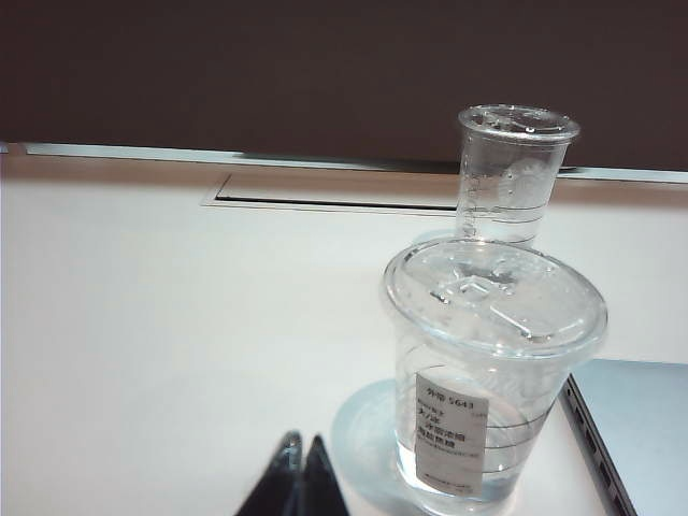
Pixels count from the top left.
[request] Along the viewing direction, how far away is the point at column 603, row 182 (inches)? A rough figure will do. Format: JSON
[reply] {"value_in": 29}
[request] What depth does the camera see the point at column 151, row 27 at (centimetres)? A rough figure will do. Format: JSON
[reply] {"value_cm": 62}
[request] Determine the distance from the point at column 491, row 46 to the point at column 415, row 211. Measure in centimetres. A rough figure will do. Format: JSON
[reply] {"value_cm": 23}
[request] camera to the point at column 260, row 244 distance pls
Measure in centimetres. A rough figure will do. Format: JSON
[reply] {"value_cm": 51}
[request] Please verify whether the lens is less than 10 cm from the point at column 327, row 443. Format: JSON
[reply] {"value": false}
